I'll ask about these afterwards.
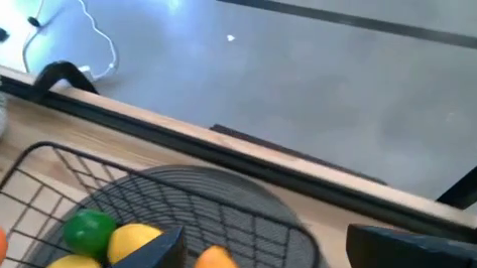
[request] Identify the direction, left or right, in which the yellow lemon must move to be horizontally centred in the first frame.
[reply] Right.
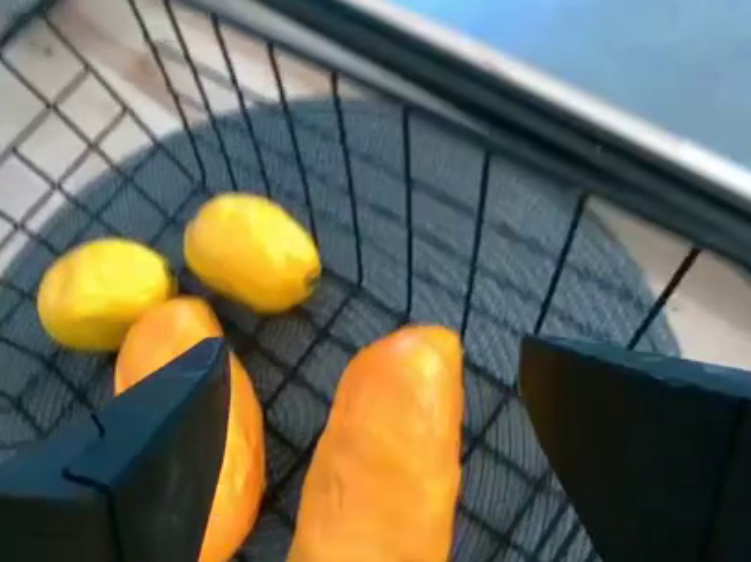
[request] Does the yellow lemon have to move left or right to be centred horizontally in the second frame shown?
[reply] Right.
